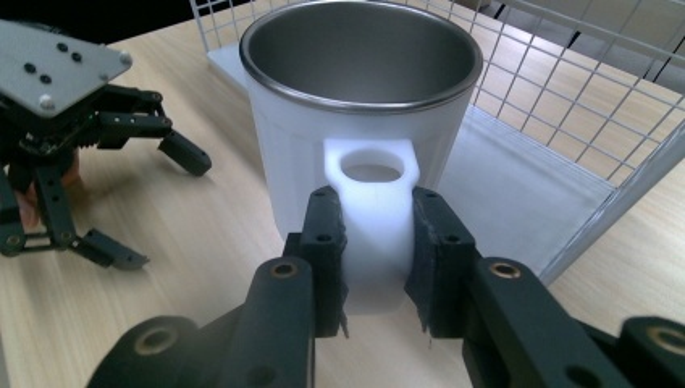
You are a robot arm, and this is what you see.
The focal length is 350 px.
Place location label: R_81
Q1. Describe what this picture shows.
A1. A black gripper holds the handle of a white cup with a metal interior over a light wooden table, with a wire basket behind it and another black gripper on the left.

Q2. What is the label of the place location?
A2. R_81

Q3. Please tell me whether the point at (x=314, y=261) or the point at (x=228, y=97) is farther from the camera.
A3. the point at (x=228, y=97)

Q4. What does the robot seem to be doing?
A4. It seems to be gripping a white cup by its handle, perhaps to move it.

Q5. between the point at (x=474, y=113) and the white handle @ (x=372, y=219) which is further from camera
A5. the point at (x=474, y=113)

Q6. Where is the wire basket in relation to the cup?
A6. The wire basket is behind and to the right of the cup.

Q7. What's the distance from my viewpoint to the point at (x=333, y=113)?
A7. 4.0 in

